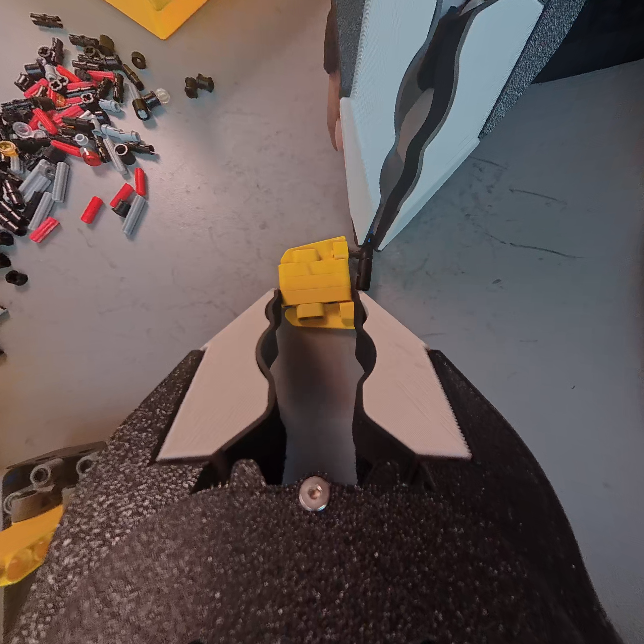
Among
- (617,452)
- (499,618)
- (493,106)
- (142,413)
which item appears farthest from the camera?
(617,452)

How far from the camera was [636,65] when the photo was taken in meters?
0.196

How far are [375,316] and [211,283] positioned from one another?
0.096m

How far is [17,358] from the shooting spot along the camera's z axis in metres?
0.140

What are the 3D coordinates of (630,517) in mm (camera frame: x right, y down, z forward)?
(165, 104, 145)

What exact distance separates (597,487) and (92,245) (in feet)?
1.015

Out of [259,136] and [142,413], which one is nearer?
[142,413]

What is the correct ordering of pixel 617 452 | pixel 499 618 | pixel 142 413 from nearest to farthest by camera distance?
pixel 499 618, pixel 142 413, pixel 617 452

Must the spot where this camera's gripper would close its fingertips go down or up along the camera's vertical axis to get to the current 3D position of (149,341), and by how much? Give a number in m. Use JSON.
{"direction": "down", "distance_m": 0.025}

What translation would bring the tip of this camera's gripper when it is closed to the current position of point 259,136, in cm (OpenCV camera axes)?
(-3.9, -10.2, 1.7)

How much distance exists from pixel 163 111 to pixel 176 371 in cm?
17.8

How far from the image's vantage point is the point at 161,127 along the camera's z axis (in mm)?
167

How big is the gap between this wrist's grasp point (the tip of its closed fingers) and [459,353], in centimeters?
8.5

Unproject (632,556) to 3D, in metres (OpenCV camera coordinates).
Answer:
(0.162, 0.123, 0.141)

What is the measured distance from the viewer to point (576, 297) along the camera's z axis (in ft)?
0.539

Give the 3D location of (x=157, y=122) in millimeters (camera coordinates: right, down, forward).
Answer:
(-102, -123, 167)

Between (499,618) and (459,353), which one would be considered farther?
(459,353)

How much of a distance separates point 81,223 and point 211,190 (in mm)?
75

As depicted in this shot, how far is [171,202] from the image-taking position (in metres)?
0.160

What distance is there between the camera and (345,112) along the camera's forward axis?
0.112 meters

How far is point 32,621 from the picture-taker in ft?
0.130

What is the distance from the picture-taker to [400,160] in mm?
169

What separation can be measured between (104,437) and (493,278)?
23.2cm

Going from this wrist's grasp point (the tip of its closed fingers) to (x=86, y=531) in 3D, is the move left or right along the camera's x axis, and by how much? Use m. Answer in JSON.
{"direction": "left", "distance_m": 0.044}

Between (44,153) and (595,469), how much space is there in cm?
35.4

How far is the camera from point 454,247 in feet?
0.543
